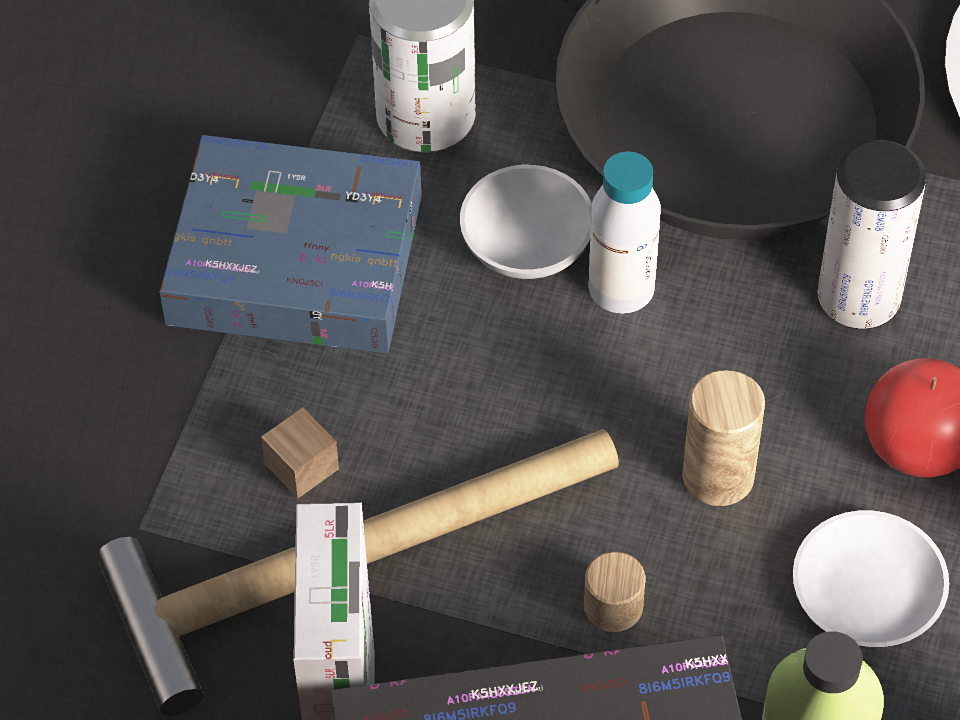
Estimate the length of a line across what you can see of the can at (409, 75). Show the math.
True size ≈ 6.4 cm
Edge pixels: (374, 76), (474, 74)
Apparent size = √((474 − 374)² + (76 − 74)²) = 100 px
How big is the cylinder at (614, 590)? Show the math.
True size ≈ 4.7 cm
Edge pixels: (614, 552), (614, 631)
Apparent size = 631 − 552 = 79 px
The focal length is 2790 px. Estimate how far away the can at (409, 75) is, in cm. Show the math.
Depth = focal length × true size ÷ apparent size = 2790 × 6.4 ÷ 100 = 178.6 cm
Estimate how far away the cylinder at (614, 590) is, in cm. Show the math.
Depth = focal length × true size ÷ apparent size = 2790 × 4.7 ÷ 79 = 166.0 cm
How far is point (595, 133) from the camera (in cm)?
184.5
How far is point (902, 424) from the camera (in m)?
1.66
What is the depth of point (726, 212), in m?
1.81
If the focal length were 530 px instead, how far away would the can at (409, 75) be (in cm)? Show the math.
Depth = focal length × true size ÷ apparent size = 530 × 6.4 ÷ 100 = 33.9 cm
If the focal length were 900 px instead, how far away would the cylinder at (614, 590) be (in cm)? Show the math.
Depth = focal length × true size ÷ apparent size = 900 × 4.7 ÷ 79 = 53.5 cm
